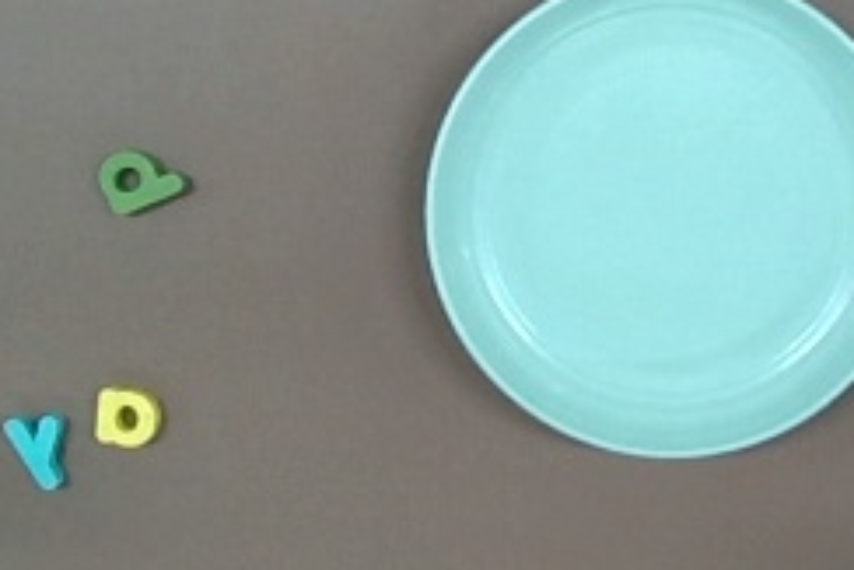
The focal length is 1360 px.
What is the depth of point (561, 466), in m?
0.584
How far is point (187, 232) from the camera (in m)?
0.569
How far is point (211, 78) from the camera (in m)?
0.558
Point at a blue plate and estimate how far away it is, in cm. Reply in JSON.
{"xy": [670, 183], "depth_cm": 55.7}
